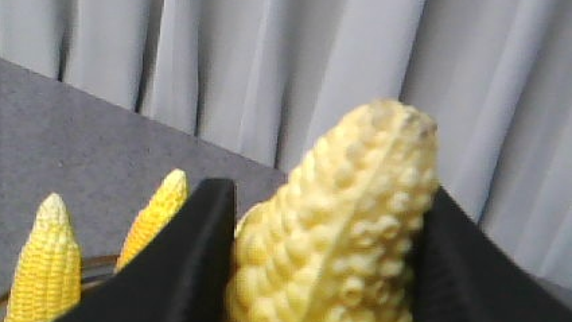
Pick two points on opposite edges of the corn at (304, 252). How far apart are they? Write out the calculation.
True size ≈ 2.6 cm
Opposite edges: (235, 243), (410, 268)
Size in the image = √((410 - 235)² + (268 - 243)²) = 177 px
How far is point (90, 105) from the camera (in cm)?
91.5
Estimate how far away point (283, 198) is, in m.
0.102
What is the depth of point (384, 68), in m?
0.728
